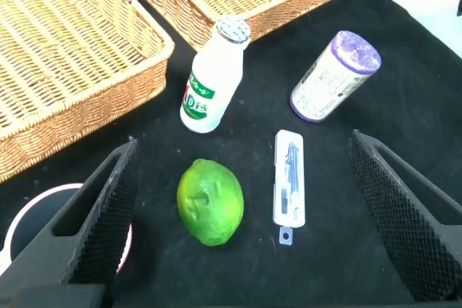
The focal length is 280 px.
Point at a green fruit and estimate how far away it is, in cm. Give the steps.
Pixel: (209, 202)
Edges: (181, 177), (238, 226)
Size in the image = √((238 − 181)² + (226 − 177)²) = 75 px
Actual size ≈ 7.2 cm
Distance from the camera = focal length × actual size ÷ size in the image = 280 × 7.2 ÷ 75 = 26.9 cm
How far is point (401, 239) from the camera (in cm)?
8.8
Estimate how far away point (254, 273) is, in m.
0.294
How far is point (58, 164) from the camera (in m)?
0.285
